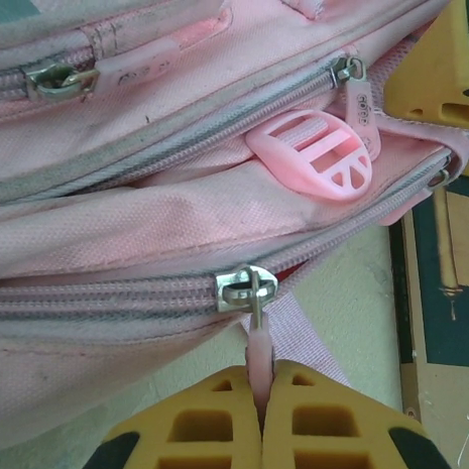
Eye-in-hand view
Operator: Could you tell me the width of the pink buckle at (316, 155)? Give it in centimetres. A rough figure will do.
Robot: 3
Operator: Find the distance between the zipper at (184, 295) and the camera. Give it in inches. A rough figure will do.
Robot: 4
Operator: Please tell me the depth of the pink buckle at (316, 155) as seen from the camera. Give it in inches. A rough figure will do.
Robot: 5
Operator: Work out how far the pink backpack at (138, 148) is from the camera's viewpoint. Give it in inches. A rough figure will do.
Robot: 4
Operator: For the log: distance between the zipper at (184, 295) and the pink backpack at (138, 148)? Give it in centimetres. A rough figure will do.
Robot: 4
